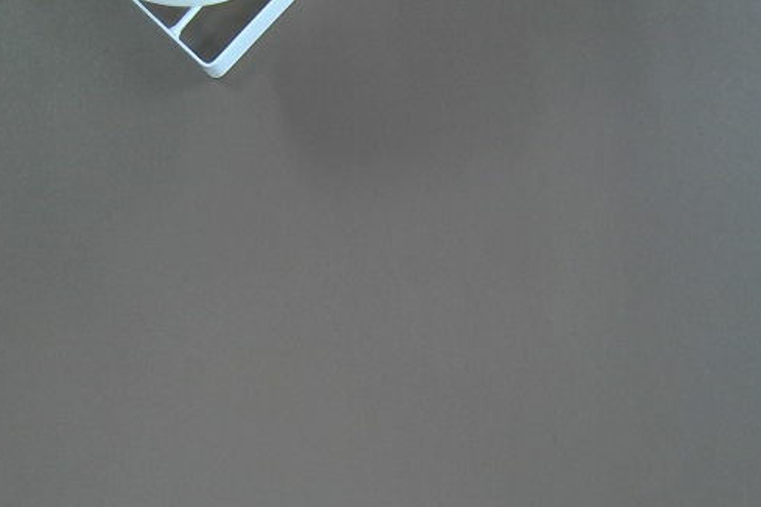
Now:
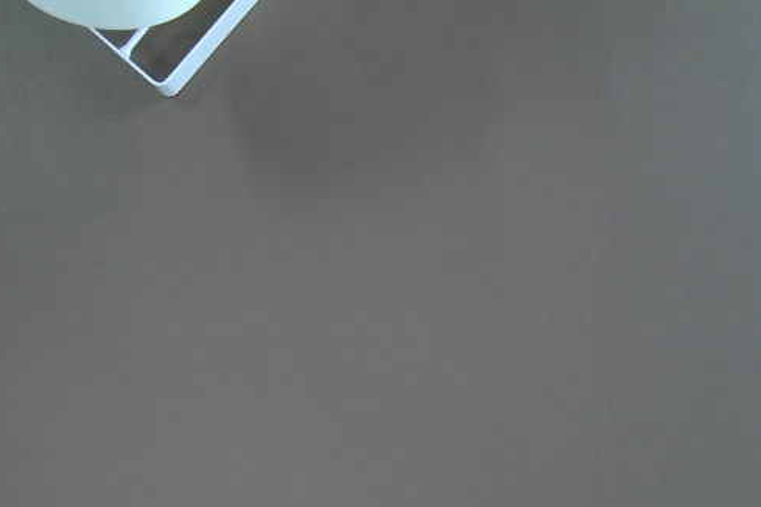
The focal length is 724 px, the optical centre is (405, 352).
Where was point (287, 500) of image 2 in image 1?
[315, 480]
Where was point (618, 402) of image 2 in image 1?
[647, 396]
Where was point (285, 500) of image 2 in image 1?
[314, 480]
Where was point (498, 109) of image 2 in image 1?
[540, 103]
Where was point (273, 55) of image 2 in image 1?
[319, 41]
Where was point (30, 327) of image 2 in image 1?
[69, 300]
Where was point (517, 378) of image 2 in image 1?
[548, 369]
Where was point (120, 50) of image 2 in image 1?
[170, 30]
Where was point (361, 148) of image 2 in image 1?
[403, 136]
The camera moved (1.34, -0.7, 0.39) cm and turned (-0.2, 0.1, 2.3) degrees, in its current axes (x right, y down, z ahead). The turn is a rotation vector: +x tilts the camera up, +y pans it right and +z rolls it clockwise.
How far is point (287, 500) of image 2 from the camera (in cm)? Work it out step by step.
In image 1: (315, 480)
Lens distortion: small
Corrected for the turn = (315, 480) rotated by (0.2, -0.1, -2.3) degrees = (319, 481)
Shift in x = 319 - 287 = 32 px
Pixels from centre = 319 - 405 = -86 px
Depth = (focal length × move right - pixels from centre × move ahead) / shift = (724 × 1.34 - (-86) × 0.39) / 32 = (970.16 - (-33.54)) / 32 = 1003.7 / 32 = 31.4 cm
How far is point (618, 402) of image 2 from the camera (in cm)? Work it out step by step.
In image 1: (647, 396)
Lens distortion: small
Corrected for the turn = (647, 396) rotated by (0.2, -0.1, -2.3) degrees = (647, 384)
Shift in x = 647 - 618 = 29 px
Pixels from centre = 647 - 405 = 242 px
Depth = (focal length × move right - pixels from centre × move ahead) / shift = (724 × 1.34 - 242 × 0.39) / 29 = (970.16 - 94.38) / 29 = 875.78 / 29 = 30.2 cm
